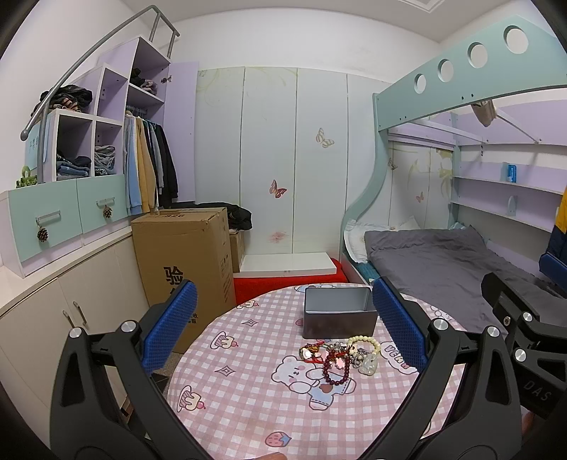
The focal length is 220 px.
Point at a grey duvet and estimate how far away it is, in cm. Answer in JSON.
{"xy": [439, 267], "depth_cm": 99.5}
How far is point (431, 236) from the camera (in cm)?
131.8
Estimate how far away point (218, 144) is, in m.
1.48
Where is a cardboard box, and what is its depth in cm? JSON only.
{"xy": [237, 240], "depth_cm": 133.7}
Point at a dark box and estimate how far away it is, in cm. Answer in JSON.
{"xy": [327, 304], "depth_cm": 45.5}
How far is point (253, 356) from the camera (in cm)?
32.6
